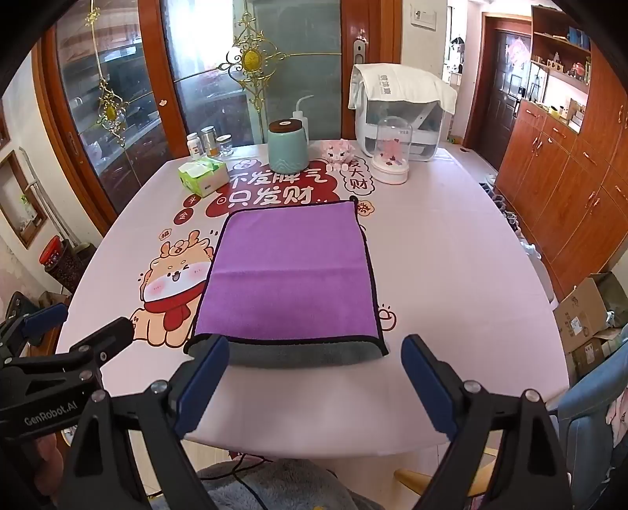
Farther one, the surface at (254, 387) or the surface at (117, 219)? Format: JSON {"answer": "surface at (117, 219)"}
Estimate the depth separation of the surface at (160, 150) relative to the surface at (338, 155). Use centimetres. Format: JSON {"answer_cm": 97.7}
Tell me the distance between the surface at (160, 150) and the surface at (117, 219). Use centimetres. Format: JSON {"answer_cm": 148.3}
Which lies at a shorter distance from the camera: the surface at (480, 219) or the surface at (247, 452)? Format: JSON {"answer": "surface at (247, 452)"}
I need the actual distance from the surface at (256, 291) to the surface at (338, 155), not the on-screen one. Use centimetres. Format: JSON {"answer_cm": 42.7}
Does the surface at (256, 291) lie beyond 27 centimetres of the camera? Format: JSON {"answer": true}
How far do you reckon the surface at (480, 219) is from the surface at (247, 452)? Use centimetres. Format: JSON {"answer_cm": 67.6}
